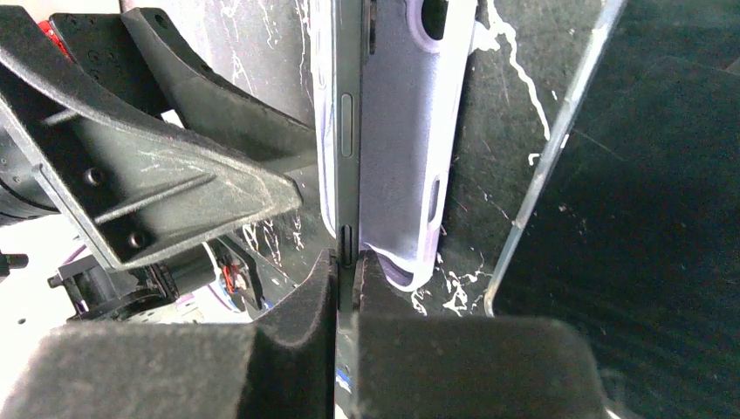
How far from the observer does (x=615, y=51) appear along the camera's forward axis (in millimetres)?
88

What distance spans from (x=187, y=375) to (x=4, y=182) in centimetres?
20.5

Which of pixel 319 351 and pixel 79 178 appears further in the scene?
pixel 79 178

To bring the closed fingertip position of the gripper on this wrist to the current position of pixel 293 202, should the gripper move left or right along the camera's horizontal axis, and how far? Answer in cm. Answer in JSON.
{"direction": "left", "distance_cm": 2.3}

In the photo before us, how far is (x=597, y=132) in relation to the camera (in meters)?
0.097

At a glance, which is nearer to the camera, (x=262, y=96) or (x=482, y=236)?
(x=482, y=236)

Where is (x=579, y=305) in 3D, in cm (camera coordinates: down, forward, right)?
(2.9, 11.9, 6.7)

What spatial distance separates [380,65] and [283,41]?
0.083m

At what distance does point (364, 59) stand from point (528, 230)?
7.3 cm

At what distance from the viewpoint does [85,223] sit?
0.144m

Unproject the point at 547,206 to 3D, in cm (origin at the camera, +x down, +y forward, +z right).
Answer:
(-0.2, 11.5, 5.4)

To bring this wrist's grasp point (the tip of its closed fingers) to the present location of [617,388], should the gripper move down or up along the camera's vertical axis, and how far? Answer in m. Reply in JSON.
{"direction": "down", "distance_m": 0.040}

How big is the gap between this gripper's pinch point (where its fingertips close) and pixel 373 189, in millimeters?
38

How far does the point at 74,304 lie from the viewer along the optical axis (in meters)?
0.353

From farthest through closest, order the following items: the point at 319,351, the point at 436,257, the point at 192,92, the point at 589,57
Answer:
1. the point at 192,92
2. the point at 436,257
3. the point at 589,57
4. the point at 319,351

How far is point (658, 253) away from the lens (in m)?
0.098

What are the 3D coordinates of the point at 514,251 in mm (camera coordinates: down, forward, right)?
(13, 128, 49)

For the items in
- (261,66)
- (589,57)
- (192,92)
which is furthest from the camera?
(261,66)

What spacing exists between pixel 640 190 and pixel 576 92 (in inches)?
1.18

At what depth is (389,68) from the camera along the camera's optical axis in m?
0.142

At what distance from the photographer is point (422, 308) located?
199mm

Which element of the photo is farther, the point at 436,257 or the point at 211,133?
the point at 211,133

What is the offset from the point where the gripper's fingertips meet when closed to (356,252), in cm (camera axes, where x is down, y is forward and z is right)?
(-0.4, -2.2, 0.3)

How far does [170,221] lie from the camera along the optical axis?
159mm

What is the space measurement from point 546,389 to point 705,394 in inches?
4.39

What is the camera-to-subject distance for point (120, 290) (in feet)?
1.216
